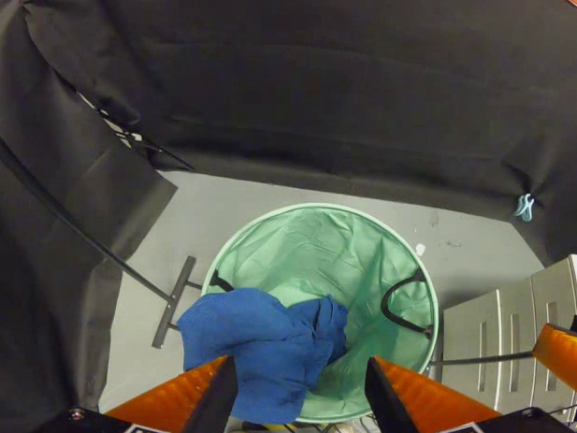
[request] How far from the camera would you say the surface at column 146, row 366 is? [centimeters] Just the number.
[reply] 69.1
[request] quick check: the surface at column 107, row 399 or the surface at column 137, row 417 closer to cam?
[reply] surface at column 137, row 417
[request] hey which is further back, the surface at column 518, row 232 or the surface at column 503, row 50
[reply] surface at column 518, row 232
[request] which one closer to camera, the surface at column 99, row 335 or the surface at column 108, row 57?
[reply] surface at column 108, row 57
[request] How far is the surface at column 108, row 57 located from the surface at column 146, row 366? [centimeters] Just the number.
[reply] 95.6
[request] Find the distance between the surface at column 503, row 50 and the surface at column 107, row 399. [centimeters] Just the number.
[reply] 146.7
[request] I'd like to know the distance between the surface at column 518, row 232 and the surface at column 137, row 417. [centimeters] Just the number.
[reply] 138.3
